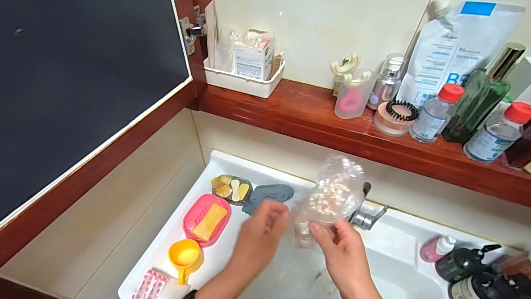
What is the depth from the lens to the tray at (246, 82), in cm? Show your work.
Edges: (206, 79), (283, 71)
Real span parallel to the image plane ≈ 17.0 cm
Span in pixels = sqrt((283 - 206)^2 + (79 - 71)^2) = 77 px
Focal length ≈ 240 px
Depth = focal length * real span / span in pixels = 240 * 17.0 / 77 = 53.0 cm
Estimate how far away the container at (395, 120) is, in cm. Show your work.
Edges: (373, 118), (416, 118)
Real span parallel to the image plane ≈ 7.8 cm
Span in pixels = 416 - 373 = 43 px
Depth = focal length * real span / span in pixels = 240 * 7.8 / 43 = 43.5 cm
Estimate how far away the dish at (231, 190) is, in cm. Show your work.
Edges: (211, 182), (250, 195)
Real span parallel to the image plane ≈ 13.9 cm
Span in pixels = sqrt((250 - 211)^2 + (195 - 182)^2) = 41 px
Depth = focal length * real span / span in pixels = 240 * 13.9 / 41 = 81.4 cm
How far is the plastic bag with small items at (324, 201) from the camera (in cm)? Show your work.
Edges: (356, 163), (299, 247)
Real span parallel to the image plane ≈ 15.7 cm
Span in pixels = sqrt((356 - 299)^2 + (247 - 163)^2) = 102 px
Depth = focal length * real span / span in pixels = 240 * 15.7 / 102 = 36.9 cm
